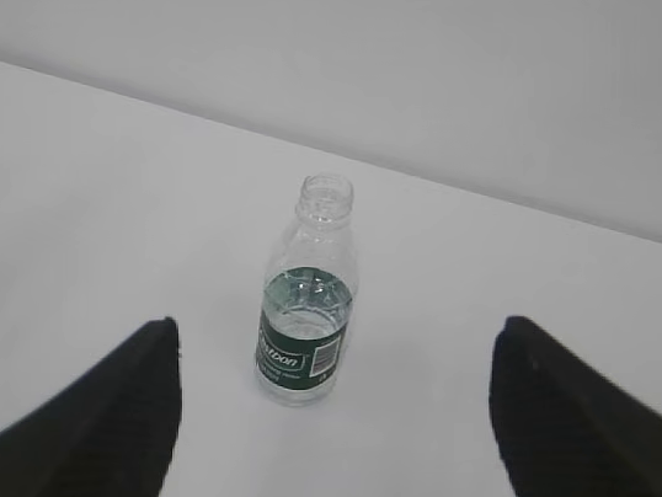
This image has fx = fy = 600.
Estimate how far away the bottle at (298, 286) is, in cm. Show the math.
Actual size: about 5.6 cm
Endpoints: (264, 281), (355, 296)
Apparent size = sqrt((355 - 264)^2 + (296 - 281)^2) = 92 px
Depth = focal length * actual size / apparent size = 600 * 5.6 / 92 = 36.5 cm
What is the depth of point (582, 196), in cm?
63.6
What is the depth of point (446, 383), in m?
0.453
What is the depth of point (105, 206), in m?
0.553
